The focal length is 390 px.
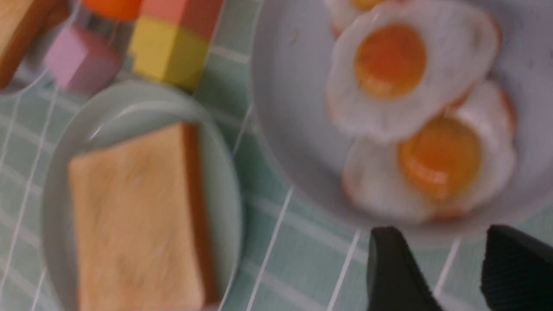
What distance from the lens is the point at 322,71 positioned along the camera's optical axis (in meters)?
0.247

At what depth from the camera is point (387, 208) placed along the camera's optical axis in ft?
0.714

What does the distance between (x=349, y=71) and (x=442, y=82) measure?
52 millimetres

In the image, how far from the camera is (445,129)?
208 millimetres

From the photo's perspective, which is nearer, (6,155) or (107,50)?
(107,50)

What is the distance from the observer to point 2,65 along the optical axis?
35.1cm

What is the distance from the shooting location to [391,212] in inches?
8.51

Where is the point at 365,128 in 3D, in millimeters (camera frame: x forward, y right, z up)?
(230, 47, 20)

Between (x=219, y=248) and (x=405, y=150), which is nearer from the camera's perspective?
(x=405, y=150)

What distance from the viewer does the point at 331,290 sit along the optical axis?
243 mm

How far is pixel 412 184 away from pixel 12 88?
0.391m

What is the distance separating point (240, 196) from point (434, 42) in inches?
6.08

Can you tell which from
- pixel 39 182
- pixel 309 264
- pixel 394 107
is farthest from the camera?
pixel 39 182

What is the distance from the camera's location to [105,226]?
0.289 metres

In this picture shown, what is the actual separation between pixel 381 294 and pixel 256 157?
19.6cm

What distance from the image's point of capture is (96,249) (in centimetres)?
29.0

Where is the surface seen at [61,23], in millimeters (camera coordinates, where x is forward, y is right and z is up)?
(353, -200, 125)

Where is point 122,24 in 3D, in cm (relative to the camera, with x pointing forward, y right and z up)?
(33.2, -13.7, 11.7)

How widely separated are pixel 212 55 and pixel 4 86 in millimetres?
219

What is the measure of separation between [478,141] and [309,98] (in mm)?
101

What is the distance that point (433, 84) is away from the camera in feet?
0.705

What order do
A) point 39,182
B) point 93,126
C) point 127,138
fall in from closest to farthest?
point 127,138
point 93,126
point 39,182
